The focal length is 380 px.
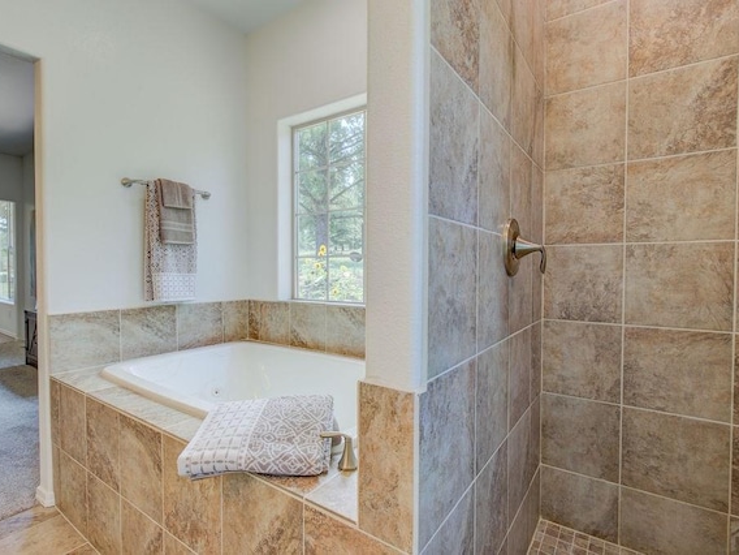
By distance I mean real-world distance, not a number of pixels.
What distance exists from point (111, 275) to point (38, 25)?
3.99ft

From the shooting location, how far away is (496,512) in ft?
3.64

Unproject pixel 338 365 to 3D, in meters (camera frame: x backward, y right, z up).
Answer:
(-2.18, -0.18, -0.50)

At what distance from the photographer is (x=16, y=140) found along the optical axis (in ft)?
15.4

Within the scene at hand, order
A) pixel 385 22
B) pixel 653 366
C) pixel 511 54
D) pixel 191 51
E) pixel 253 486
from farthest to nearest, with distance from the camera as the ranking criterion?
pixel 191 51 > pixel 653 366 > pixel 511 54 > pixel 253 486 > pixel 385 22

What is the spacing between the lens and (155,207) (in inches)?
86.2

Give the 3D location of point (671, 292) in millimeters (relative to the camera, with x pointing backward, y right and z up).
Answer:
(-1440, 1136, -56)

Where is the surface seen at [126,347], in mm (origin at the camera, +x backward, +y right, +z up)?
(-2099, -1351, -387)

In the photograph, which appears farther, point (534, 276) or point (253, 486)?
point (534, 276)

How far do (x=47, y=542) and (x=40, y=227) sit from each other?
1397 millimetres

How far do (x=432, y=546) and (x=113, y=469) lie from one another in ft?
4.32

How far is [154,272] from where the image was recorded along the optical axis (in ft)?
7.14

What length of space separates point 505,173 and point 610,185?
0.68 metres

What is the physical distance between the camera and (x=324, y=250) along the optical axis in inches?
99.7

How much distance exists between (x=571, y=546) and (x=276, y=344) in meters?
1.92

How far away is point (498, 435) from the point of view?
1129 millimetres

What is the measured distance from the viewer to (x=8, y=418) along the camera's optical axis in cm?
287

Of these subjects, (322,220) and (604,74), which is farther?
(322,220)

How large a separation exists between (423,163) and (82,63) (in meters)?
2.19

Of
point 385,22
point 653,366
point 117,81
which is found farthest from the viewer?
point 117,81

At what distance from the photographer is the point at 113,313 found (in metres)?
2.06

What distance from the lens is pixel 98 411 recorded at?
1.52 m
